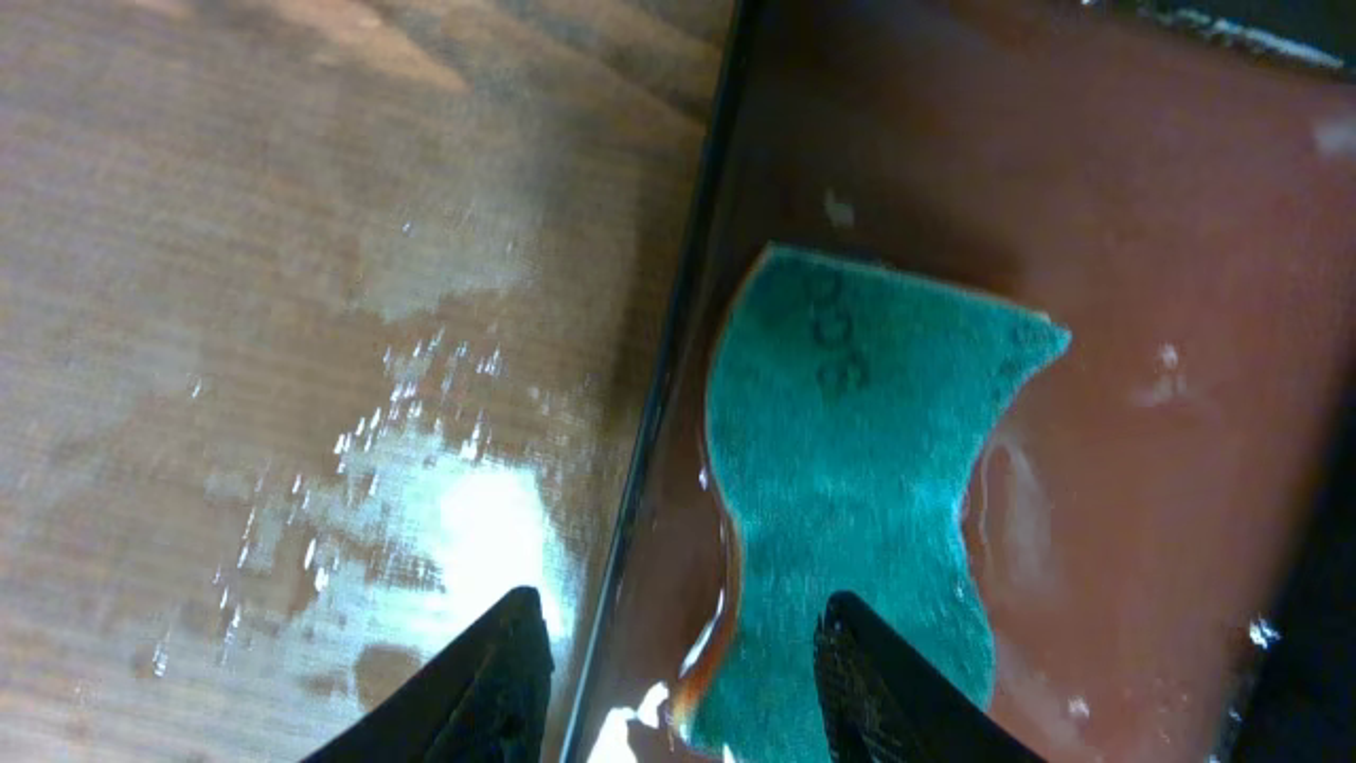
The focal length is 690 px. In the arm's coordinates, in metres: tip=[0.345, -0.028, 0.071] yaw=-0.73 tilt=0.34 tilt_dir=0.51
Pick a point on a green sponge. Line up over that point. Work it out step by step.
Green sponge: pixel (873, 363)
Going straight down, the gripper lands at: (644, 473)
Offset right in the image ≈ 0.045 m
Offset up in the image ≈ 0.031 m
Image right, in the arm's axes = (cos(yaw), sin(yaw)) = (cos(-0.73), sin(-0.73)) = (0.745, -0.667)
Image up, in the arm's axes = (-sin(yaw), cos(yaw)) = (0.667, 0.745)
Move = offset right × image right + offset up × image up = 0.045 × (0.745, -0.667) + 0.031 × (0.667, 0.745) = (0.054, -0.007) m
Goal = tip + move = (0.345, -0.028) + (0.054, -0.007) = (0.399, -0.035) m
Distance to move = √(0.054² + (-0.007)²) = 0.054 m
Already lined up (within 0.02 m)? 0.054 ≥ 0.02, so no
